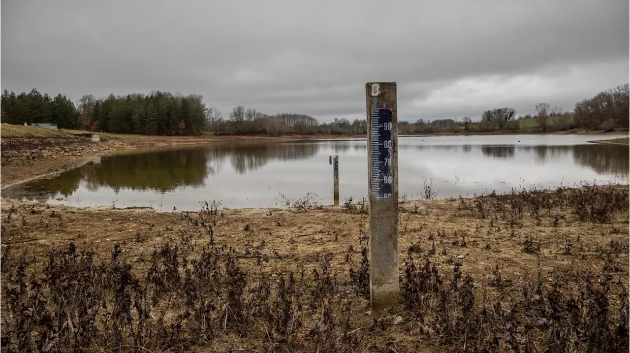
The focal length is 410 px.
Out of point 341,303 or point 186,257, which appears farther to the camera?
point 186,257

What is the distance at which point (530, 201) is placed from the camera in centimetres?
1069

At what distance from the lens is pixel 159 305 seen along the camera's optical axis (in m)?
4.37

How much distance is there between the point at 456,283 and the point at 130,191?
48.7 ft

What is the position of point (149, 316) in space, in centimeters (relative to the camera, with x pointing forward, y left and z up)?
(357, 145, -123)

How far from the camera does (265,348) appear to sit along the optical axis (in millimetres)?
3441

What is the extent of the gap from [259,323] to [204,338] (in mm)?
543

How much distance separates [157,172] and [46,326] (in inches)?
834

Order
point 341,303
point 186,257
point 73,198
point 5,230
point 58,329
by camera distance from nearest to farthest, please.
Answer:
1. point 58,329
2. point 341,303
3. point 186,257
4. point 5,230
5. point 73,198

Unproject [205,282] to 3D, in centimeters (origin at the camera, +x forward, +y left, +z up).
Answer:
(466, 125, -121)

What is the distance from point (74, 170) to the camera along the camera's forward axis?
913 inches

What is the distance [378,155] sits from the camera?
3.83m

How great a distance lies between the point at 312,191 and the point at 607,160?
2200 centimetres

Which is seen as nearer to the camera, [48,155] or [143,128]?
[48,155]

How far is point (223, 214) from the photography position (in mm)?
10344

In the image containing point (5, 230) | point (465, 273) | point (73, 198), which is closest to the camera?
point (465, 273)

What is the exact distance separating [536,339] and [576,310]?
0.45m

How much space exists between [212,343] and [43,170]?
932 inches

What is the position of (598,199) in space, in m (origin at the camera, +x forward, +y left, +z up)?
(10.38, -7.23, -0.59)

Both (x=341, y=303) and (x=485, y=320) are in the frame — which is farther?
(x=341, y=303)

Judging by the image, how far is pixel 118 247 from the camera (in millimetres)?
6500

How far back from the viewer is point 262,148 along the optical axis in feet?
173

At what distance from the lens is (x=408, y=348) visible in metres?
3.42
